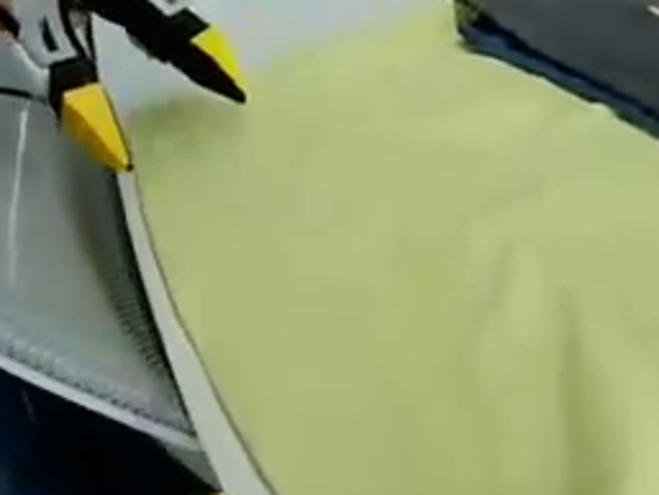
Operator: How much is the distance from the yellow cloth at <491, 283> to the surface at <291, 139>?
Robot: About 14.0 cm, straight-line.
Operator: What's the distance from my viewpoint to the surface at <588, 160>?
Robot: Its depth is about 22.6 cm.
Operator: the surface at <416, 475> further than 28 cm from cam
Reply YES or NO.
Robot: NO
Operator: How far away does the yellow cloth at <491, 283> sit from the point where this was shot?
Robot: The depth is 19.0 cm.
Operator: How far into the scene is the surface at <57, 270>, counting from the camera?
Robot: Its depth is about 21.3 cm.
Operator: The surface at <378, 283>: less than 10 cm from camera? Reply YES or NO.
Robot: NO
